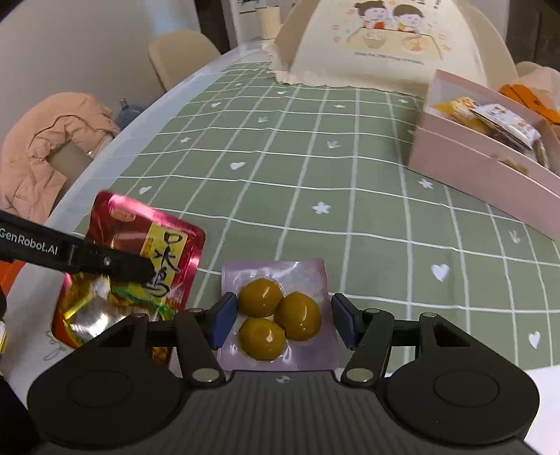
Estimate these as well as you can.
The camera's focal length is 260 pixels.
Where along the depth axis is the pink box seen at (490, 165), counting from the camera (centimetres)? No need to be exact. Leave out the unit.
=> 18
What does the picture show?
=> A black gripper is over a small packet with round golden-brown shapes on it, on a table with a green and white checked cloth, with a shiny red and gold packet to the left and a pink box of items behind.
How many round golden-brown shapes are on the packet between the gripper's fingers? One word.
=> Three
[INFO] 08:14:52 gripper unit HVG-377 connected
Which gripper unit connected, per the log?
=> The log says gripper unit HVG-377 connected.
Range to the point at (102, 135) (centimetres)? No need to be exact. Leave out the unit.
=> 77
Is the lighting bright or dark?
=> The scene is fairly bright and evenly lit.
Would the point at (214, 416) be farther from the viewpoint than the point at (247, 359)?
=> No.
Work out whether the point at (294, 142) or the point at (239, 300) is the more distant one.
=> point at (294, 142)
